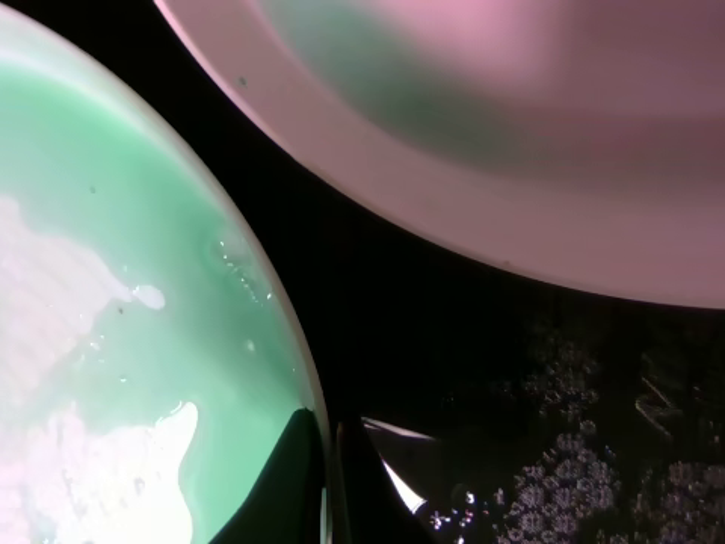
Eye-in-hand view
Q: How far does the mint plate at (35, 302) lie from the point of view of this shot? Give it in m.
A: Depth: 0.106 metres.
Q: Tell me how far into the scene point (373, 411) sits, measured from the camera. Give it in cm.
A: 10.7 centimetres.
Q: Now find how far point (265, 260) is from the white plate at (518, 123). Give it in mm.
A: roughly 53 millimetres
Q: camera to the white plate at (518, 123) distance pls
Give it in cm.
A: 8.6 centimetres.
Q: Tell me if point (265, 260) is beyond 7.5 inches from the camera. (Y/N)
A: N
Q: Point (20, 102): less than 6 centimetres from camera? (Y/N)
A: N
